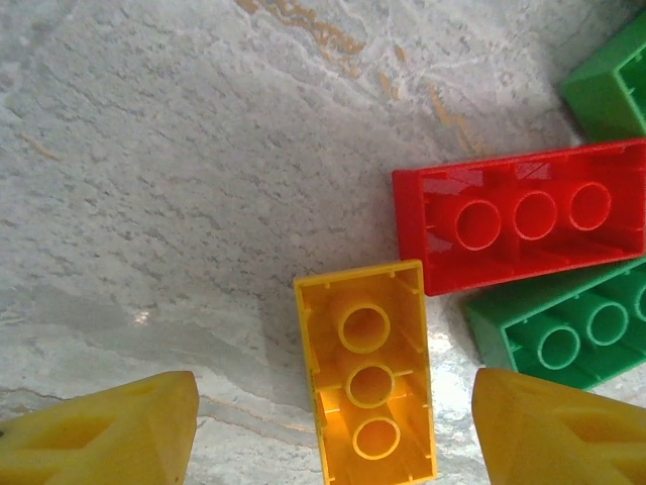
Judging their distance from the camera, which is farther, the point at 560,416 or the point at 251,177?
the point at 251,177

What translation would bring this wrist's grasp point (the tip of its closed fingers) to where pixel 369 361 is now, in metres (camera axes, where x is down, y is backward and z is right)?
(-0.004, -0.011, 0.010)

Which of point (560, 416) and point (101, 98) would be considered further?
point (101, 98)

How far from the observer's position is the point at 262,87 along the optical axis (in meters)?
0.106

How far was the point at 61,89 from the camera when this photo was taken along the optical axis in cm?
9.8

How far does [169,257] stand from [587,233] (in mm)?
121

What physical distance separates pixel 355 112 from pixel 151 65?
0.055 m

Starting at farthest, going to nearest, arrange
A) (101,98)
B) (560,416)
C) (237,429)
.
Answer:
(237,429)
(101,98)
(560,416)

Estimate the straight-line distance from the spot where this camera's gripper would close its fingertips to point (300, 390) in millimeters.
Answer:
34

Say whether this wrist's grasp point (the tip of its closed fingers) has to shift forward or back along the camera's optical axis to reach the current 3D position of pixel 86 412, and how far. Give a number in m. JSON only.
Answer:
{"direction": "back", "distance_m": 0.022}

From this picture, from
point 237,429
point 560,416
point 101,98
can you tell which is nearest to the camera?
point 560,416

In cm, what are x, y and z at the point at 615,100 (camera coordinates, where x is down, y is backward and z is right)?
(-3.7, -10.2, 7.5)

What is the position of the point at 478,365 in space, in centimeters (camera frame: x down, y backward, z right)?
(4.1, -13.3, 5.1)

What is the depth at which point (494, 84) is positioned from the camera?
116 millimetres

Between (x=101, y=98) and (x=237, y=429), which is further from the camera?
(x=237, y=429)

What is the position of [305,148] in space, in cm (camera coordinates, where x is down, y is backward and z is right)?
(-2.6, -11.1, -0.6)

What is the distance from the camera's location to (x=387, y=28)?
0.355 ft

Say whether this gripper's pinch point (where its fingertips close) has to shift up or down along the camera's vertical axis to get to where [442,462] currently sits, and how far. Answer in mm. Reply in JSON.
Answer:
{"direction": "down", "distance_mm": 42}

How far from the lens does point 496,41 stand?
114 mm

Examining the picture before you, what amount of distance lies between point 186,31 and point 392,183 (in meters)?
0.068

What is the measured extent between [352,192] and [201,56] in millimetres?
54

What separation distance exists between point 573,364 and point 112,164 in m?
0.143

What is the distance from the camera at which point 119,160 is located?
0.104m

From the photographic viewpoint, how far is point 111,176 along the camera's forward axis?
104mm

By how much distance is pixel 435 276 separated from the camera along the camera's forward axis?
10.3cm

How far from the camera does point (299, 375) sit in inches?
4.84
